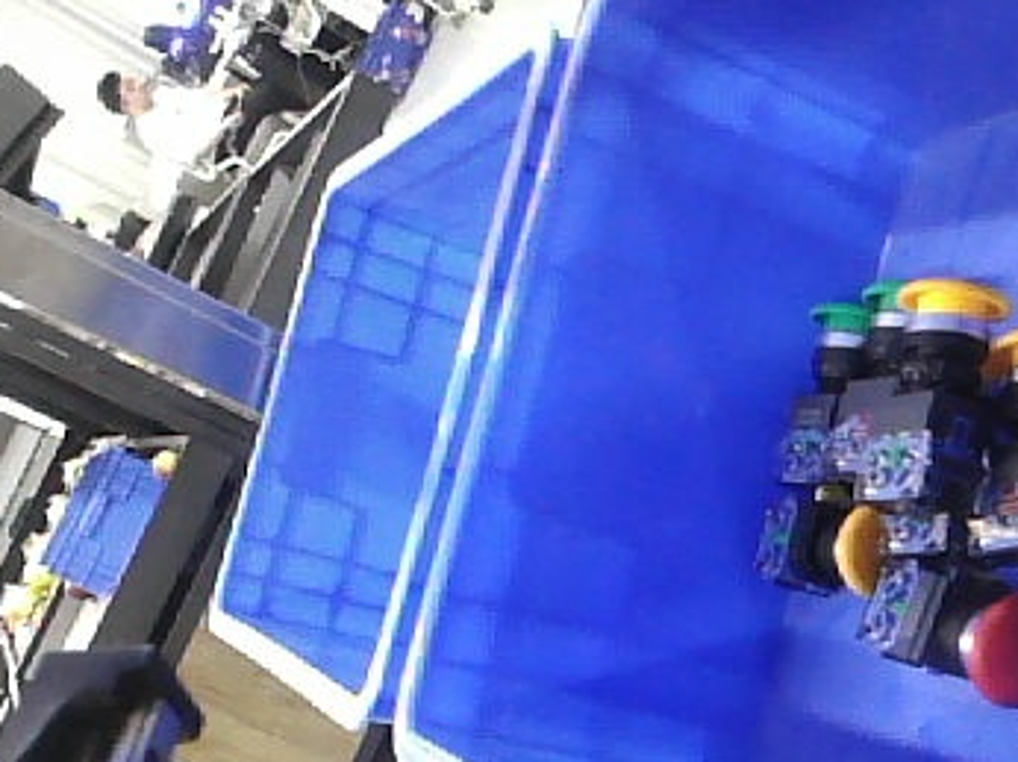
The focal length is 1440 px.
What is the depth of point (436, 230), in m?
0.991
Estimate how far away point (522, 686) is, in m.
0.585
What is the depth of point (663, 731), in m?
0.611
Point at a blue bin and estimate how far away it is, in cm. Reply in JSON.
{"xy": [354, 463], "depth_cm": 99.7}
